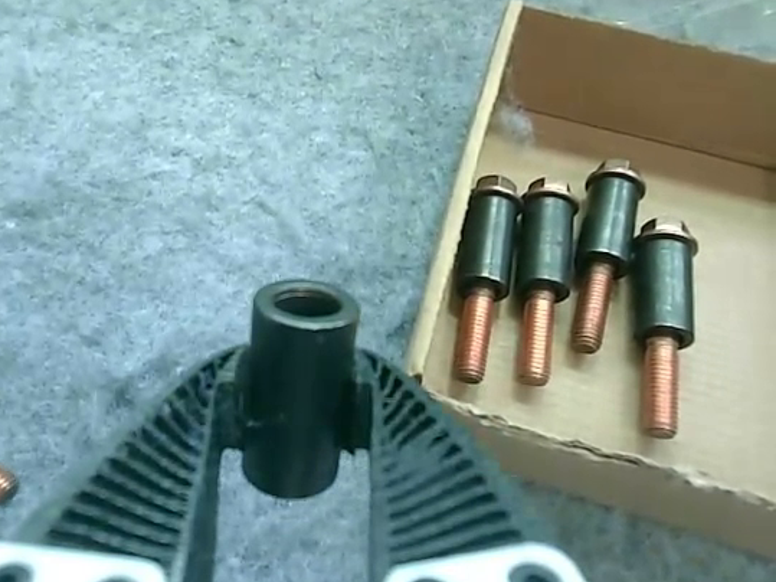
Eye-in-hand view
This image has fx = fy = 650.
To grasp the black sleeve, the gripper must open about 22mm.
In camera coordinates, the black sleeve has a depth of 115mm.
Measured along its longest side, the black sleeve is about 40mm.
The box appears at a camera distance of 245mm.
